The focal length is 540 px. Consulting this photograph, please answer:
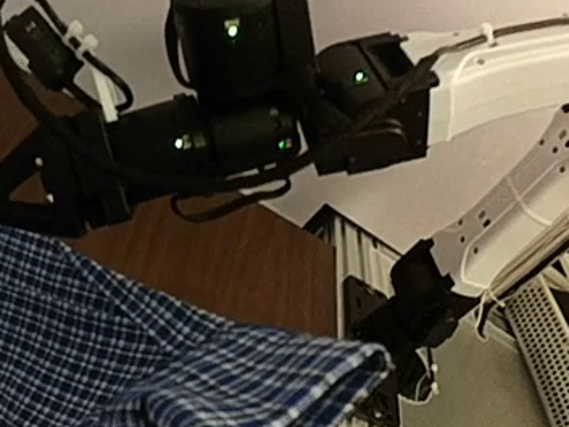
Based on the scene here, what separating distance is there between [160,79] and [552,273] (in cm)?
75.3

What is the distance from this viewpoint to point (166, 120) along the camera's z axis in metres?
0.302

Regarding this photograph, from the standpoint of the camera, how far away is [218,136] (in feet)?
0.988

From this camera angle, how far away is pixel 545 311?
2.688 feet

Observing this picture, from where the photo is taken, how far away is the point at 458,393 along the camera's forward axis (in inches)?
25.83

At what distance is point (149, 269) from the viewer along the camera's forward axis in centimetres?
48.5

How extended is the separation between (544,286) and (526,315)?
0.061m

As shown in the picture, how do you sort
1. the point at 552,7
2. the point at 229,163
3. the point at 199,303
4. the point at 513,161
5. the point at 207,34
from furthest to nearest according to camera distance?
the point at 513,161 → the point at 552,7 → the point at 199,303 → the point at 229,163 → the point at 207,34

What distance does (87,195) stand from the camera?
0.935ft

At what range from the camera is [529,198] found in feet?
1.446

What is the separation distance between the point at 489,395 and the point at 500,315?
22.8cm

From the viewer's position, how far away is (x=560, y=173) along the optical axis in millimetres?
417

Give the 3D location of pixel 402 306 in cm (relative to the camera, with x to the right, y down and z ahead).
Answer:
(12.2, 9.5, 54.6)

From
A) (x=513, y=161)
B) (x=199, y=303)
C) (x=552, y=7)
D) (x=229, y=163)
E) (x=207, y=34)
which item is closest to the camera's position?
(x=207, y=34)

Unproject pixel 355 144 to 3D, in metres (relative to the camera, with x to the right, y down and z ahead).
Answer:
(0.040, -0.039, 0.304)

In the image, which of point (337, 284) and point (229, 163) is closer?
point (229, 163)

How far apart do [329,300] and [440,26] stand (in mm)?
341

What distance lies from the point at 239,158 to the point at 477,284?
29.6cm

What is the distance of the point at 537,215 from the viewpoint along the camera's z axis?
0.443 m

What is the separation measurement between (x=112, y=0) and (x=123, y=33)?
42 mm

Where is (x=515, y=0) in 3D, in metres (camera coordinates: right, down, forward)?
(0.270, -0.241, 0.557)

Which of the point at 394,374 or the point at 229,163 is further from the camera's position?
the point at 394,374

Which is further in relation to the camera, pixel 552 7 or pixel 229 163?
pixel 552 7
